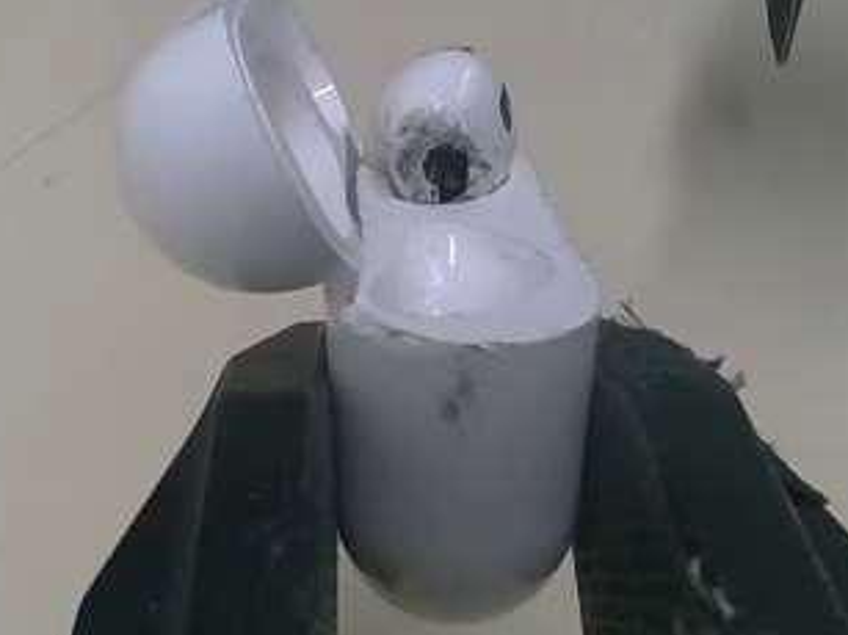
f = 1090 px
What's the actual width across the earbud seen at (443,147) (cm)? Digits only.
1.0
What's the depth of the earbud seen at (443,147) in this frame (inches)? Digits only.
3.1
